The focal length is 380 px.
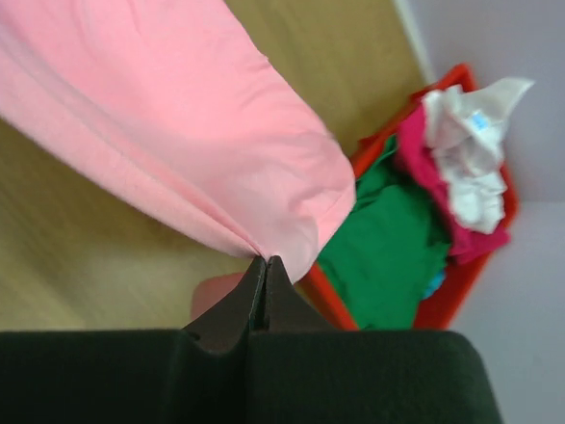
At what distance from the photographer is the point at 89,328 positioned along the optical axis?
0.359m

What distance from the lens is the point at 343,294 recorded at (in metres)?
0.477

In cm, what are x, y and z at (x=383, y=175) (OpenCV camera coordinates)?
(13.4, -4.8, 50.1)

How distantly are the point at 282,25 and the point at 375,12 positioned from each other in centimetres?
19.0

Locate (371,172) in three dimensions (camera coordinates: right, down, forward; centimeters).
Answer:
(11.4, -5.0, 48.8)

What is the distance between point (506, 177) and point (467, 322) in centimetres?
28.2

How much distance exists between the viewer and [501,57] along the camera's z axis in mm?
576

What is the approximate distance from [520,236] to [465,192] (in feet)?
0.570

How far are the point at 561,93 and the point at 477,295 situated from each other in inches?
12.69

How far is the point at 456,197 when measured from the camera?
1.748ft

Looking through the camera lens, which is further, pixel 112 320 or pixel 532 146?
pixel 532 146

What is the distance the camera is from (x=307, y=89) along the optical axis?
509 mm

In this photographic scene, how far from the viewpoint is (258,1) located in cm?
46.9

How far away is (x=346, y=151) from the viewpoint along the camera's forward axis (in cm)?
54.9

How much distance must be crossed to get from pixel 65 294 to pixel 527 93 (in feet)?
2.228

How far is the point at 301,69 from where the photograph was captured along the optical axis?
0.504 m

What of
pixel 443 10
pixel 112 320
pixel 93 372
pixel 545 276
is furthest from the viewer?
pixel 443 10

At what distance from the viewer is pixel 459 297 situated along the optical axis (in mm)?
573

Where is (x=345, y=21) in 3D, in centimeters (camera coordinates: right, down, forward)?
(9.1, -27.8, 55.0)

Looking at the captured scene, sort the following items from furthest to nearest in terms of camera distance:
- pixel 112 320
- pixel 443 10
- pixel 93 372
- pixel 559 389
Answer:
pixel 443 10 > pixel 559 389 > pixel 112 320 > pixel 93 372

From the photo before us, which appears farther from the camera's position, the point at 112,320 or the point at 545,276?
the point at 545,276

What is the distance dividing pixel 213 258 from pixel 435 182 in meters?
0.301

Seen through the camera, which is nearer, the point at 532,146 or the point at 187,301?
the point at 187,301
